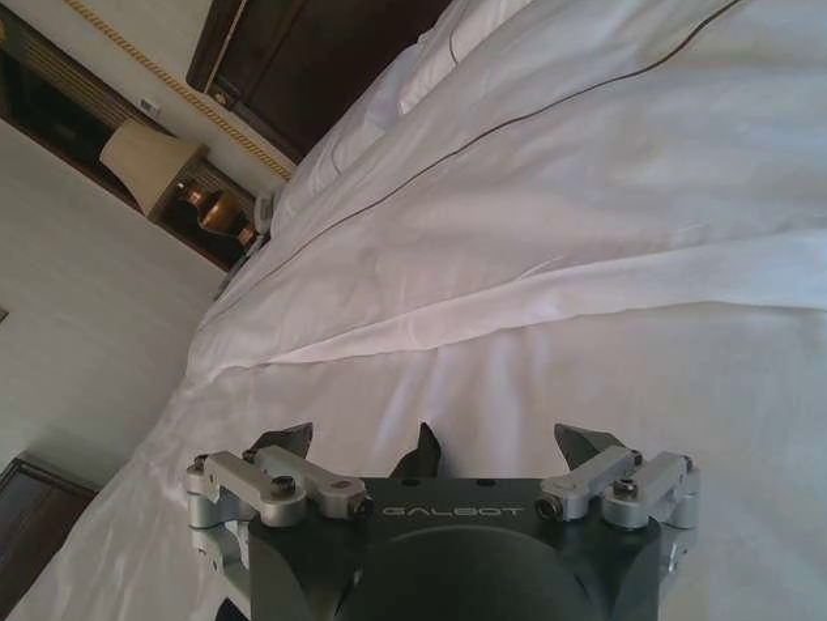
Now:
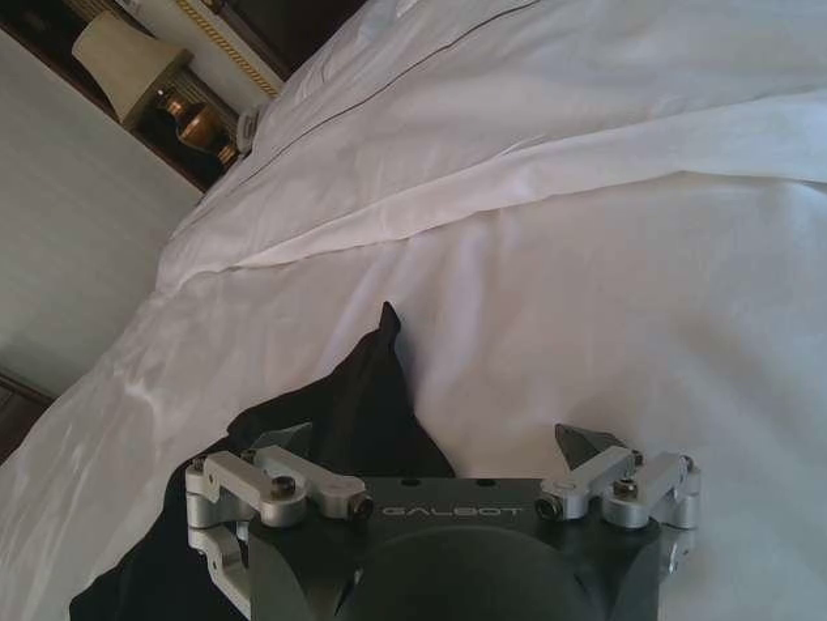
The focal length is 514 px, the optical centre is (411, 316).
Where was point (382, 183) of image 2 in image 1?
[406, 295]
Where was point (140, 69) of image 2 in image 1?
[162, 167]
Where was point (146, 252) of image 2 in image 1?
[175, 334]
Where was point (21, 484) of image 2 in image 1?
[64, 595]
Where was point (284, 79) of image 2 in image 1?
[296, 162]
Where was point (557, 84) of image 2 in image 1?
[571, 204]
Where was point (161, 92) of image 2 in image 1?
[182, 185]
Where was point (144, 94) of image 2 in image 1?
[167, 189]
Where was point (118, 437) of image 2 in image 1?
[160, 549]
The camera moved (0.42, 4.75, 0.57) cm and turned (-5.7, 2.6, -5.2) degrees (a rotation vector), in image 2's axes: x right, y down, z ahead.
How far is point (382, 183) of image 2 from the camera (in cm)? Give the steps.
Same point in image 1: (406, 295)
Lens distortion: small
Corrected for the turn = (406, 295) rotated by (5.7, -2.6, 5.2) degrees = (387, 242)
Parallax in y = 242 - 183 = 59 px
Pixels from centre = 242 - 316 = -74 px
Depth = (focal length * move down - pixels from centre * move ahead) / parallax = (514 * 4.75 - (-74) * 0.57) / 59 = (2441.5 - (-42.18)) / 59 = 2483.68 / 59 = 42.1 cm
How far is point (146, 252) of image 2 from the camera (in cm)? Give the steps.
Same point in image 1: (175, 334)
Lens distortion: small
Corrected for the turn = (175, 334) rotated by (5.7, -2.6, 5.2) degrees = (147, 260)
Parallax in y = 260 - 252 = 8 px, too small to triangulate
Depth ~ 324.5 cm
